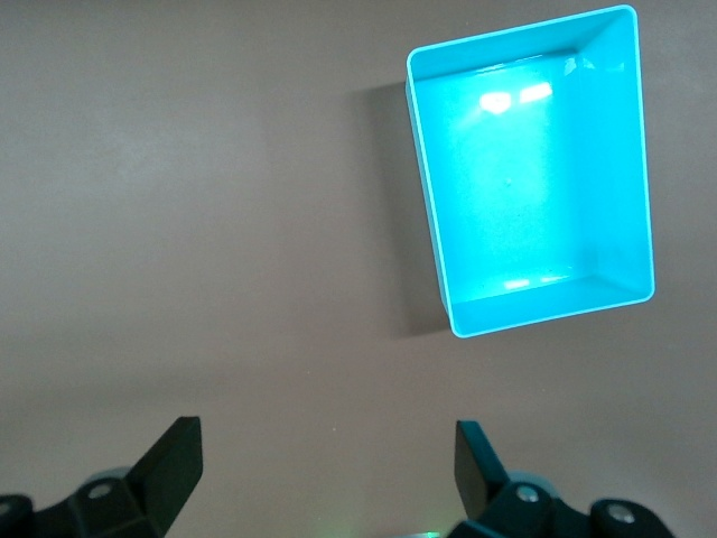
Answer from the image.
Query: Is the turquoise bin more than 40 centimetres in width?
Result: No.
